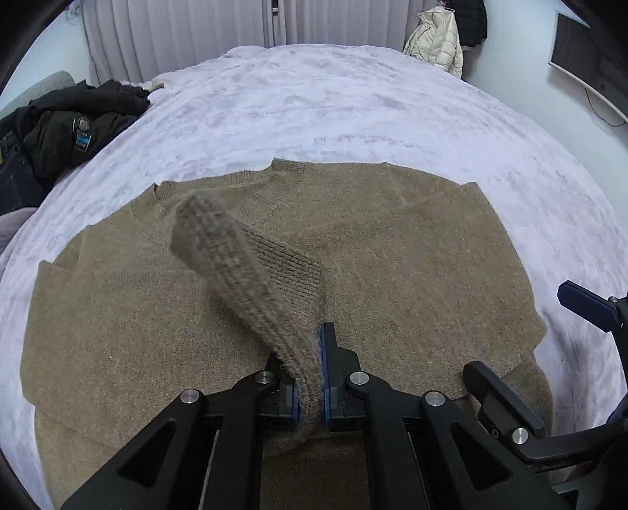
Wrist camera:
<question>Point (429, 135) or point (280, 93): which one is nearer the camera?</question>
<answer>point (429, 135)</answer>
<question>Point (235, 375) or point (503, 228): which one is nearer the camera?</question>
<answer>point (235, 375)</answer>
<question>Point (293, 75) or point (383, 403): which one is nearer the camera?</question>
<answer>point (383, 403)</answer>
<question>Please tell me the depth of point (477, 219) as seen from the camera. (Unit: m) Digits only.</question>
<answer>0.156</answer>
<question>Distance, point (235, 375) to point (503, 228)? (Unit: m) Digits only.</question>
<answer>0.213</answer>
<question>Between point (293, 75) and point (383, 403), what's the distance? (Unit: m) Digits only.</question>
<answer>0.629</answer>
